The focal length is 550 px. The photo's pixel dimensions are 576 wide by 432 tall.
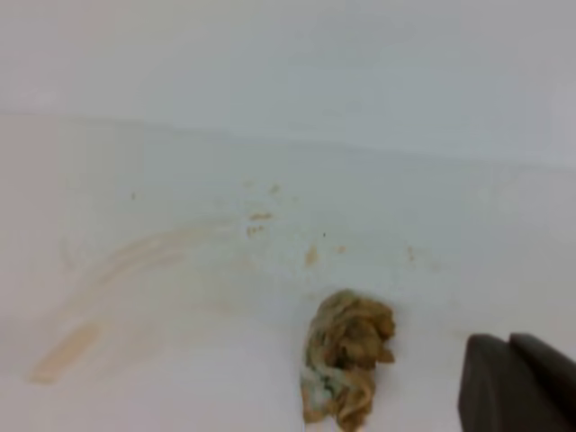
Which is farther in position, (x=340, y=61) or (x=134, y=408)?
(x=340, y=61)

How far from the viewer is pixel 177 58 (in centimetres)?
64.2

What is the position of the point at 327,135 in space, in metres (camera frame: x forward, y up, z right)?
(0.659, 0.116, 0.059)

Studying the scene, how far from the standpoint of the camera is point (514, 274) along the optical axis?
0.514m

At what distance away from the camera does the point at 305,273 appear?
53.2 cm

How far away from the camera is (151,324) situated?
1.636 feet

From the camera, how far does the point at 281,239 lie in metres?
0.564

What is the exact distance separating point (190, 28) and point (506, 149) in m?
0.373

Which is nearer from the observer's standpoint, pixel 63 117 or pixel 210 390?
pixel 210 390

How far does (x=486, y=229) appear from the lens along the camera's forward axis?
0.555 m

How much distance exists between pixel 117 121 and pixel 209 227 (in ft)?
0.803

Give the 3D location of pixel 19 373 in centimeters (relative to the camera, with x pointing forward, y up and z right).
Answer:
(47.1, -12.0, -22.1)

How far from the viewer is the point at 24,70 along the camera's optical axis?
2.370ft

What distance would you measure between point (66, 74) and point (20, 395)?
424 millimetres

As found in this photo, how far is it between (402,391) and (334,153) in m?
0.309

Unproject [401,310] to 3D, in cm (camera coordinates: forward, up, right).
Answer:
(49.5, -7.1, 11.2)

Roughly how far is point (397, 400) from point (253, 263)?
190 mm

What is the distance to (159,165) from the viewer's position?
65.6cm

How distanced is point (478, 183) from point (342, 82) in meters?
0.185

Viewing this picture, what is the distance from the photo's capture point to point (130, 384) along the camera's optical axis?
45.9 cm
